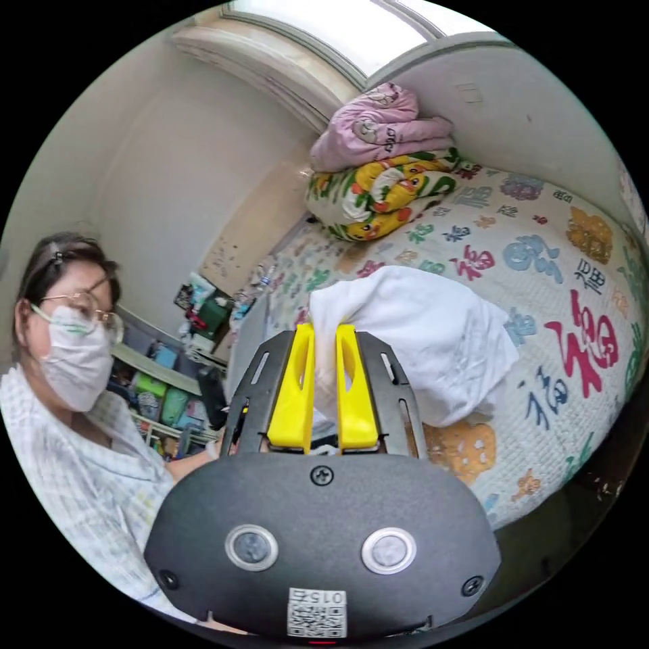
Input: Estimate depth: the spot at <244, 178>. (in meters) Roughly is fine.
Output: 1.5
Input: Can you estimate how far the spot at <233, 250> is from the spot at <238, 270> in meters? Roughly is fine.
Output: 0.3
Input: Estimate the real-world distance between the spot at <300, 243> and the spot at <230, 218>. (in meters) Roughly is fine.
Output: 1.1
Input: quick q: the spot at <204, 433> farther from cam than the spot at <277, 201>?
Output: yep
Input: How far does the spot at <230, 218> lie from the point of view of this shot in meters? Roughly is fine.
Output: 1.8
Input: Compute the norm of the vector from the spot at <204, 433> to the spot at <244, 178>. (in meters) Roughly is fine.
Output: 3.2
